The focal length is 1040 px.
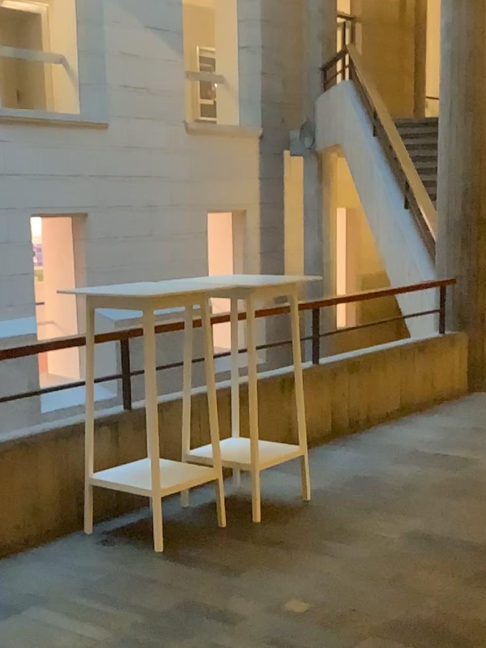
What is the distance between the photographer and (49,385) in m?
4.74

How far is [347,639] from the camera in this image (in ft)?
12.0

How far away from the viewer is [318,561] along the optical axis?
4.48 m

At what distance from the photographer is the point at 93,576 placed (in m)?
4.38

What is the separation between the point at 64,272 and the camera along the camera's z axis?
4.71 metres

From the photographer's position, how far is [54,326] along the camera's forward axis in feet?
15.4

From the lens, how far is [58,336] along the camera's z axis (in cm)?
469
